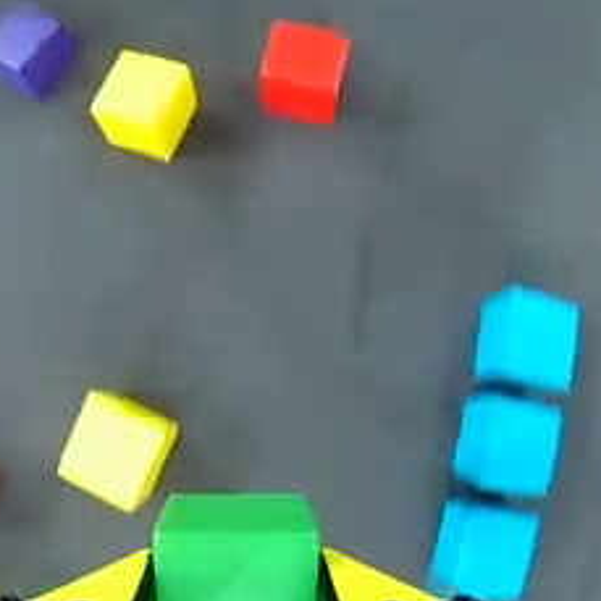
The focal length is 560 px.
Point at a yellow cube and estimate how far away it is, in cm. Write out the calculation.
Position in the image: (119, 447)
Opposite edges: (73, 431), (162, 471)
Size in pixels = sqrt((162 - 73)^2 + (471 - 431)^2) = 98 px
Physical size ≈ 3.3 cm
Distance = focal length * physical size / size in pixels = 560 * 3.3 / 98 = 18.9 cm
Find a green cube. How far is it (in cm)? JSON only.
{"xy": [234, 557], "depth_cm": 9.4}
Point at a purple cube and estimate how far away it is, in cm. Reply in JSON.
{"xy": [32, 48], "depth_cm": 19.7}
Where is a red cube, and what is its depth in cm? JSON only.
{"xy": [305, 59], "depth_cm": 19.5}
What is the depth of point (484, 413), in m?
0.191
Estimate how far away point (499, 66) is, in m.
0.224
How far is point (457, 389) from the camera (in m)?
0.213
